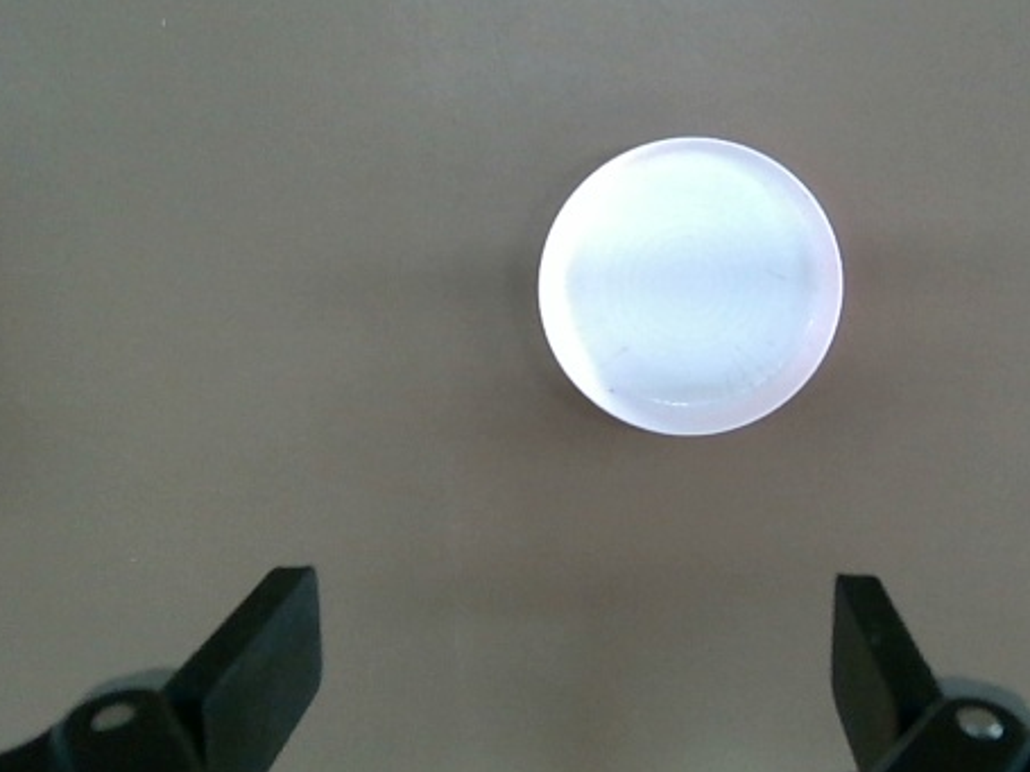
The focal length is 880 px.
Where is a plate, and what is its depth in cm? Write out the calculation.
Pixel: (689, 261)
Edge pixels: (539, 286), (840, 286)
Size in the image = 840 - 539 = 301 px
True size ≈ 18.4 cm
Distance from the camera = focal length * true size / size in the image = 880 * 18.4 / 301 = 53.8 cm
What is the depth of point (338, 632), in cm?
59.4
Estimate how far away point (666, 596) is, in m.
0.591
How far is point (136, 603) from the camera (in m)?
0.589
